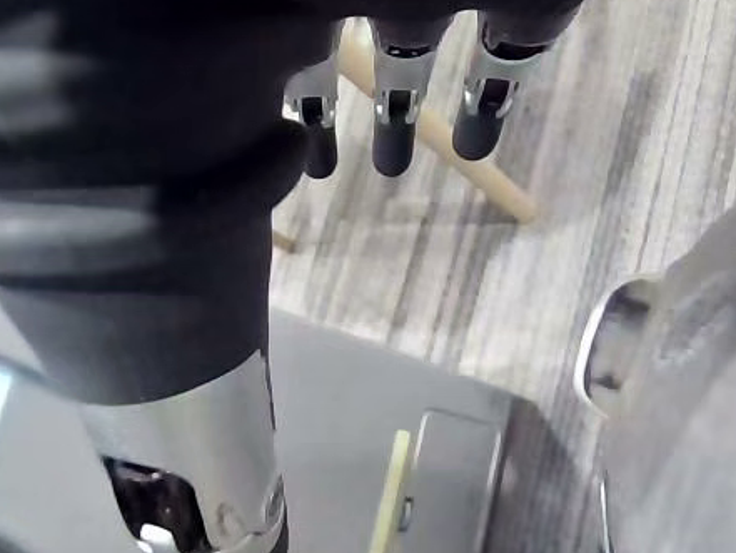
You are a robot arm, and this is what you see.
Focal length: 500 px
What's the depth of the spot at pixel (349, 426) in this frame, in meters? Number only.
0.317
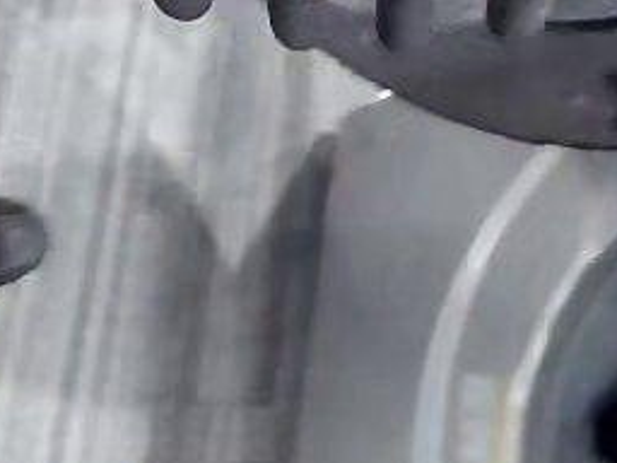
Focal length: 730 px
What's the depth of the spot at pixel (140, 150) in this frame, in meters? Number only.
0.614
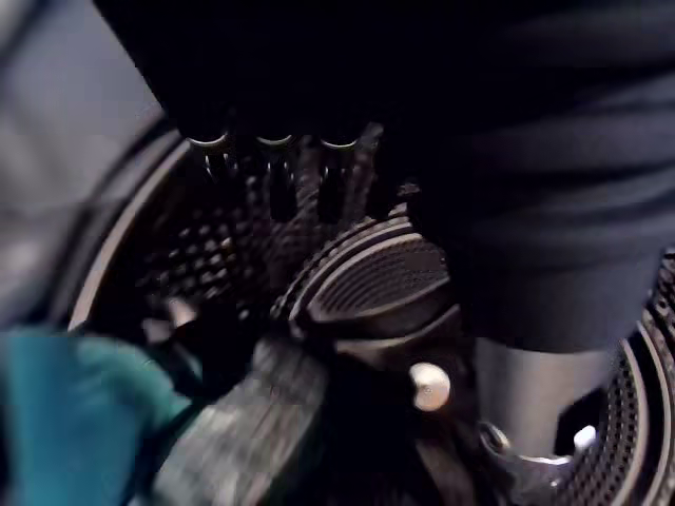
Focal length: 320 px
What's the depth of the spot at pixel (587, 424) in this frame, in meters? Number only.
0.071
